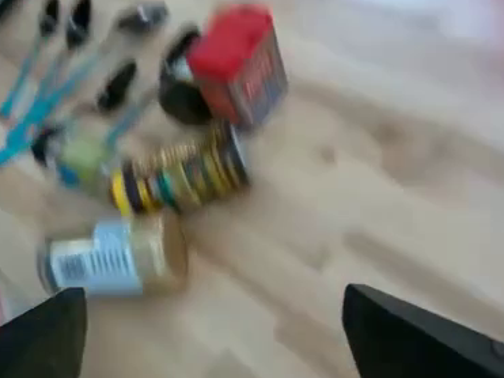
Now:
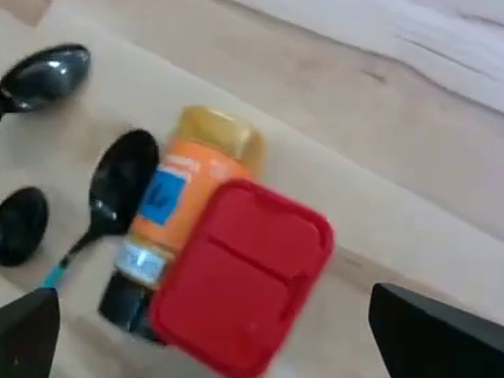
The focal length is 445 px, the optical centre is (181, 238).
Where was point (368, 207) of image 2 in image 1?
[315, 58]
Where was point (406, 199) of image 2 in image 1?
[336, 51]
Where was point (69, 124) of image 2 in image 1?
[153, 41]
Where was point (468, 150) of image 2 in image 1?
[370, 25]
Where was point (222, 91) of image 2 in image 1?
hidden
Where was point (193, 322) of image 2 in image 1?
[205, 54]
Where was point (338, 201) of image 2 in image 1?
[299, 57]
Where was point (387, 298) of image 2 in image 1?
on the gripper
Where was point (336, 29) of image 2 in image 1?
out of view
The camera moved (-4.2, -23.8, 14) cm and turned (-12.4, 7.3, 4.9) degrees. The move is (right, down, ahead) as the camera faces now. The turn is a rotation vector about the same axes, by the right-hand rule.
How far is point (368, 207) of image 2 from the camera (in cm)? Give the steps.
In image 1: (315, 58)
Lens distortion: small
With the camera's turn undone = (315, 58) rotated by (12.4, -7.3, -4.9) degrees = (246, -69)
Disparity in y = -69 - 207 = -276 px
Pixels from centre = -69 - 238 = -307 px
Depth = (focal length · move down - pixels from centre · move ahead) / disparity = (445 · (-23.8) - (-307) · 14) / (-276) = (-10591 - (-4298)) / (-276) = -6293 / (-276) = 22.8 cm
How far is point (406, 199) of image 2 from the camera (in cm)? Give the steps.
In image 1: (336, 51)
Lens distortion: small
With the camera's turn undone = (336, 51) rotated by (12.4, -7.3, -4.9) degrees = (268, -78)
Disparity in y = -78 - 199 = -277 px
Pixels from centre = -78 - 238 = -316 px
Depth = (focal length · move down - pixels from centre · move ahead) / disparity = (445 · (-23.8) - (-316) · 14) / (-277) = (-10591 - (-4424)) / (-277) = -6167 / (-277) = 22.3 cm
